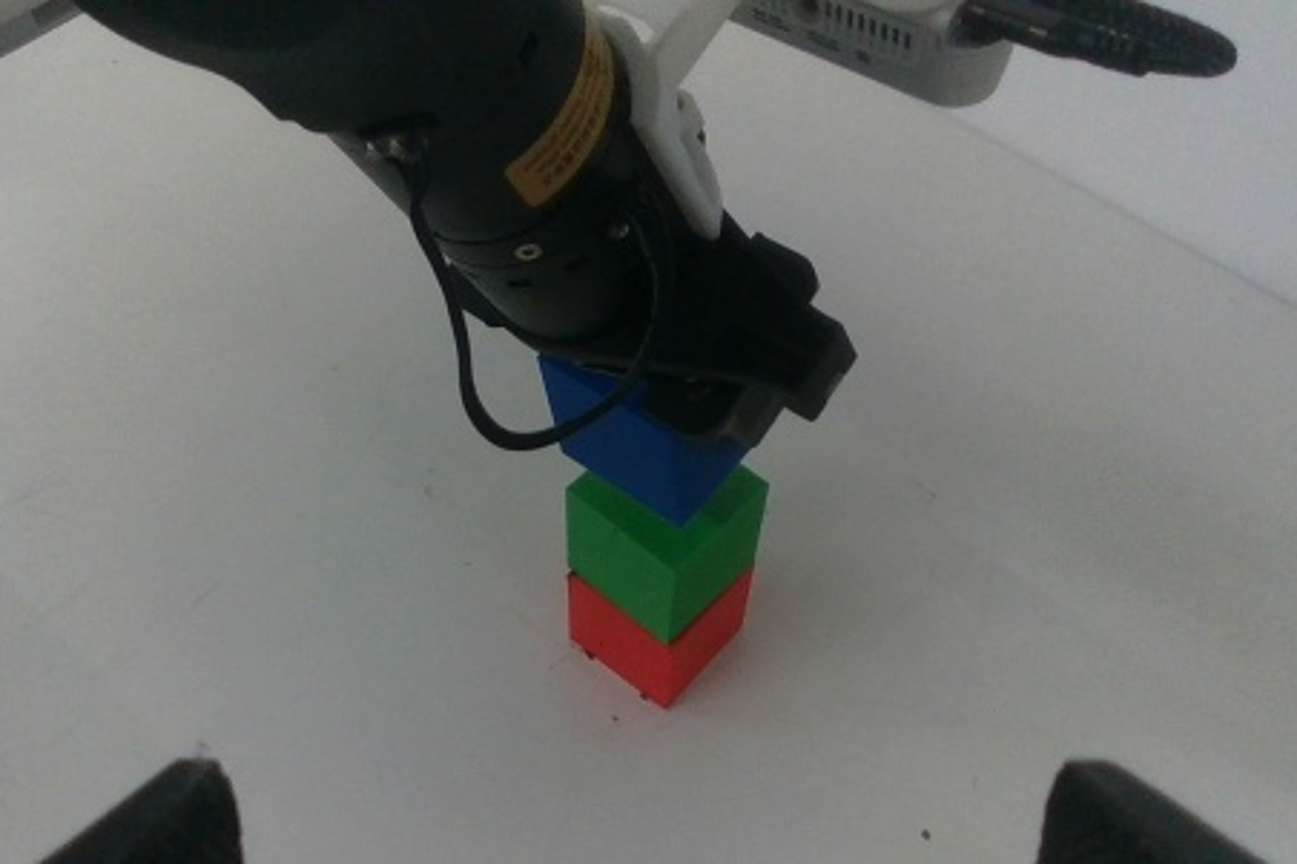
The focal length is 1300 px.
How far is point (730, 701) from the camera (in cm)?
50.7
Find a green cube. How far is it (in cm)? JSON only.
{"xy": [661, 569], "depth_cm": 42.4}
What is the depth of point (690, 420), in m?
0.337
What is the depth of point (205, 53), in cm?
20.4
